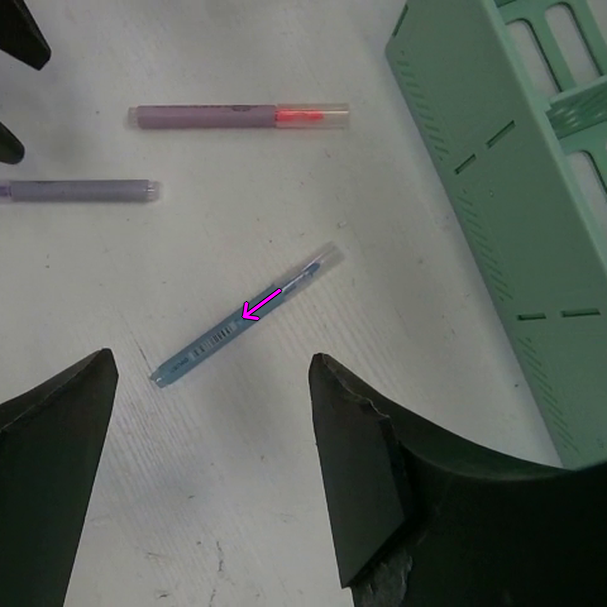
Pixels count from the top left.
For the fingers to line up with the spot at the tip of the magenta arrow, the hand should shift 1.2 cm right.
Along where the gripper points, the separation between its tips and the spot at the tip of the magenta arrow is 8.1 cm.
